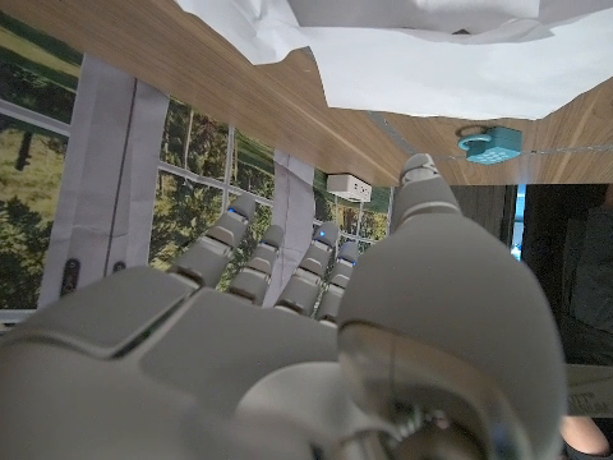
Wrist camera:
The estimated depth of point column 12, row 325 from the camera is 32.2 cm.
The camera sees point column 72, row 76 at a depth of 36.9 cm.
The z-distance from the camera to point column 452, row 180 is 67.7 cm.
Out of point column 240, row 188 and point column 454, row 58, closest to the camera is point column 454, row 58.
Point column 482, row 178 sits 63.3 cm from the camera.
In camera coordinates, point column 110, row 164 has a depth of 39.4 cm.
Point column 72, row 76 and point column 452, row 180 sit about 71.3 cm from each other.
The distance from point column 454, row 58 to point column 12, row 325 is 50.9 cm.
